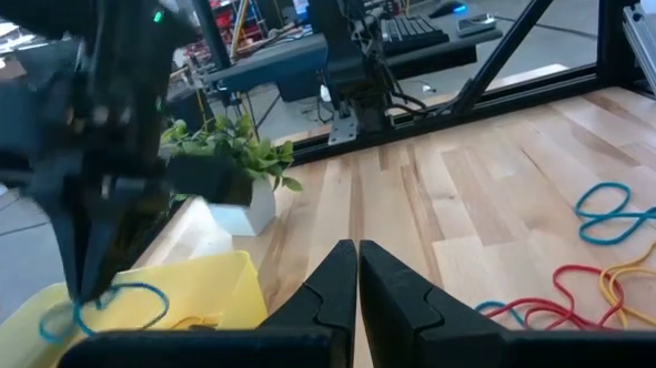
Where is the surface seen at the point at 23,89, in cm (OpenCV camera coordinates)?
(-14.3, -4.5, 16.7)

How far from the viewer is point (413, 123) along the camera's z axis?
584 millimetres

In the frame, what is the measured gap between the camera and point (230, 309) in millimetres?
260

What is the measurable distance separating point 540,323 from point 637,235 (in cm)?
12.2

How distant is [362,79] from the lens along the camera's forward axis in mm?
550

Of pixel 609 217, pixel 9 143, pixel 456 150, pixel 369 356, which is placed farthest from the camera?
pixel 456 150

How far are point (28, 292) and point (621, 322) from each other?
298.4cm

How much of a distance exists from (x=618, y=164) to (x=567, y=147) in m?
0.063

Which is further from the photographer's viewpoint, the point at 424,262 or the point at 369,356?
the point at 424,262

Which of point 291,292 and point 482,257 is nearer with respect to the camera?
point 482,257

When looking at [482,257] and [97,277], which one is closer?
[97,277]

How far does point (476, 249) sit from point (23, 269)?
3292mm

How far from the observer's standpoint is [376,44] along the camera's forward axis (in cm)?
56.8

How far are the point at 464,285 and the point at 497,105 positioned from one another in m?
0.368

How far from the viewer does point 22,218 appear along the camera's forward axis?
3.591 meters

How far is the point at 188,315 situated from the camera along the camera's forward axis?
14.18 inches

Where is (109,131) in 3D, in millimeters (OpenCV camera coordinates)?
(-125, -30, 203)

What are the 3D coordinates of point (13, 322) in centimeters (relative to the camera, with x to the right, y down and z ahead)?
(-30.6, 13.4, 33.9)

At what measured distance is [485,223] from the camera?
356mm

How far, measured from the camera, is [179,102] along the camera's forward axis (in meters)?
3.713

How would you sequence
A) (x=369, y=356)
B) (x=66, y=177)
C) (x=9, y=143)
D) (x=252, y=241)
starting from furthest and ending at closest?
(x=252, y=241) → (x=369, y=356) → (x=66, y=177) → (x=9, y=143)

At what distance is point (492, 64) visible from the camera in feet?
1.761

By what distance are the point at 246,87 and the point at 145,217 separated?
32.68 inches
